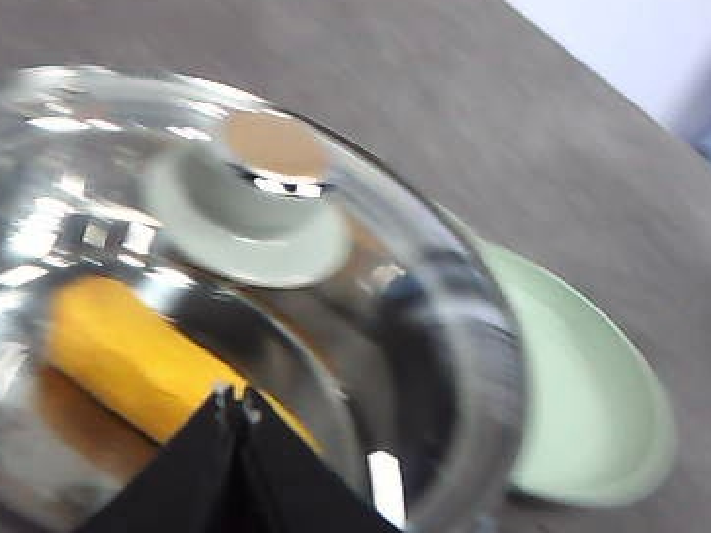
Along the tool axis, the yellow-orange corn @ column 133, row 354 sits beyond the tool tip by 20.3 cm.
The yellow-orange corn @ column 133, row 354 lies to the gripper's left.
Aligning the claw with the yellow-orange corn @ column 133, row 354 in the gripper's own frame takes 4.1 cm left and 9.7 cm down.
